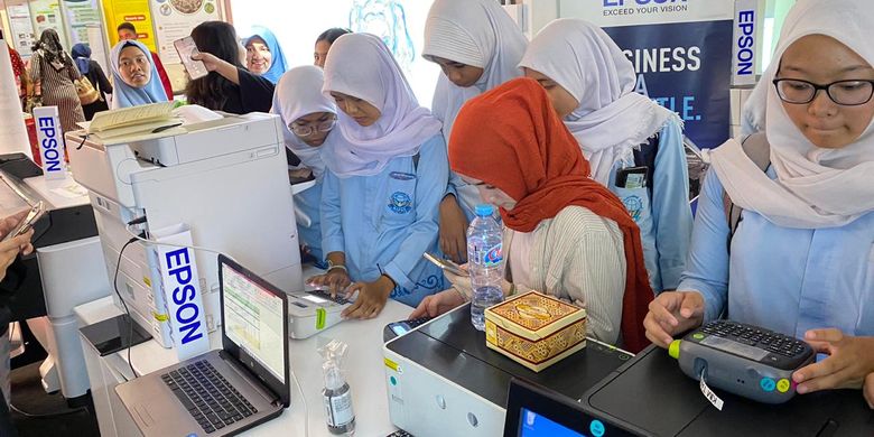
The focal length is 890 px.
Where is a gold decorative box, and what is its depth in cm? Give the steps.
Location: (536, 329)
Opposite edges: (485, 326), (585, 332)
Apparent size = sqrt((585 - 485)**2 + (332 - 326)**2) = 100 px
True size ~ 16.0 cm
Depth = focal length * true size / apparent size = 890 * 16.0 / 100 = 142.4 cm
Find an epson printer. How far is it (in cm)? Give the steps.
Location: (194, 198)
Opposite edges: (91, 205), (293, 207)
Apparent size = sqrt((293 - 91)**2 + (207 - 205)**2) = 202 px
True size ~ 45.0 cm
Depth = focal length * true size / apparent size = 890 * 45.0 / 202 = 198.3 cm
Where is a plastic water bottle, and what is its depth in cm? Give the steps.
Location: (484, 263)
Opposite edges: (483, 329), (485, 205)
Apparent size = sqrt((485 - 483)**2 + (329 - 205)**2) = 124 px
True size ~ 23.9 cm
Depth = focal length * true size / apparent size = 890 * 23.9 / 124 = 171.5 cm
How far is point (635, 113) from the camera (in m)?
2.09
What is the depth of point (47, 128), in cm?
292.6
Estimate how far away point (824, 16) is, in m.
1.39
